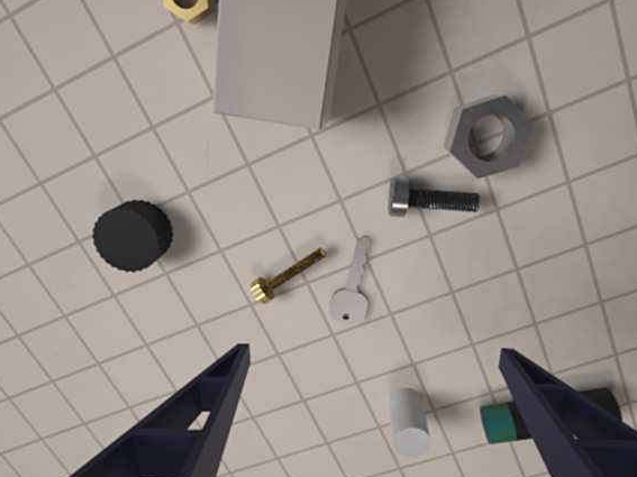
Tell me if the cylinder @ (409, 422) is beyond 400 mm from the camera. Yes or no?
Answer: No
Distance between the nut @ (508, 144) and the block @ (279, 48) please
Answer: Around 112 mm
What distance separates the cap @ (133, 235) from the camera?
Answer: Around 222 mm
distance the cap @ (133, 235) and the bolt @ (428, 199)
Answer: Around 146 mm
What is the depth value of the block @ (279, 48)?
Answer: Around 156 mm
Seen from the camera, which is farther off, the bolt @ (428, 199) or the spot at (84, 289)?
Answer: The spot at (84, 289)
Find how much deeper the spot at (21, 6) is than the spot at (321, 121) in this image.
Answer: Around 46 mm
